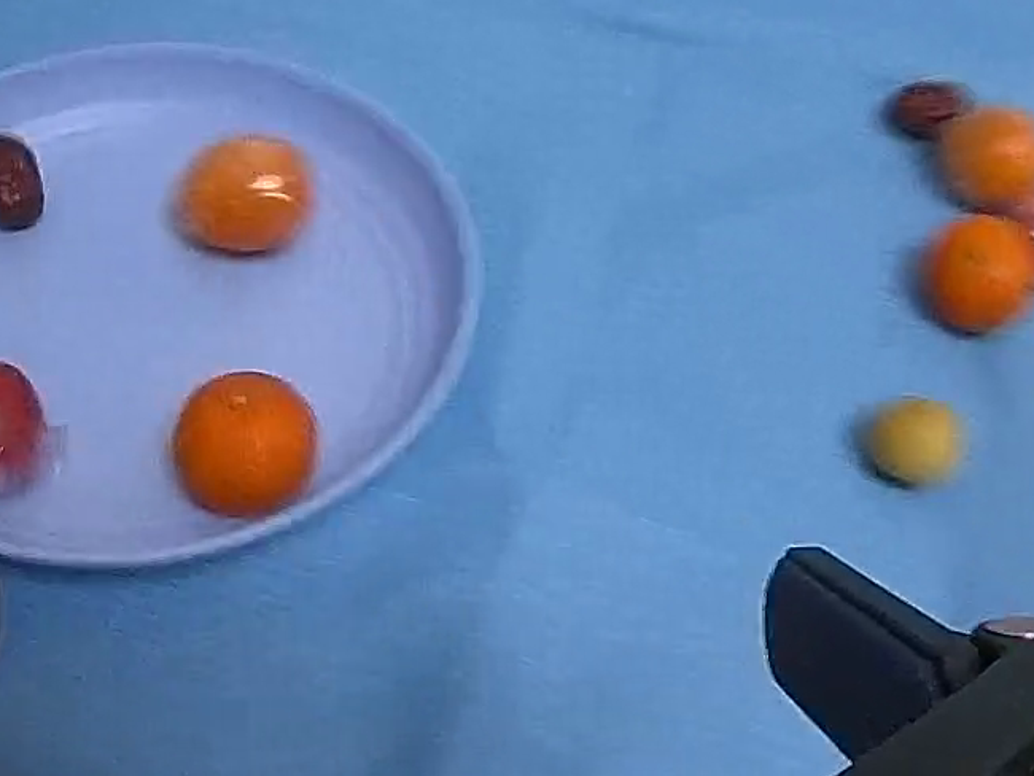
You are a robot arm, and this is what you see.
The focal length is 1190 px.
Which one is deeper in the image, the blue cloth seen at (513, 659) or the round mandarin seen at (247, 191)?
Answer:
round mandarin
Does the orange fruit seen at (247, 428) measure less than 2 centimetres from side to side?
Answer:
No
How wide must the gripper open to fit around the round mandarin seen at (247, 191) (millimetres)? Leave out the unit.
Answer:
40
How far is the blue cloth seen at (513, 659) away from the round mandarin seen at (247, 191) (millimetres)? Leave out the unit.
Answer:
153
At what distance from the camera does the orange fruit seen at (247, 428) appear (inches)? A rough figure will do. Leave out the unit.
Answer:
11
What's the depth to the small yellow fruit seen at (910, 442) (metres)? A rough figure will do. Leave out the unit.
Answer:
0.30
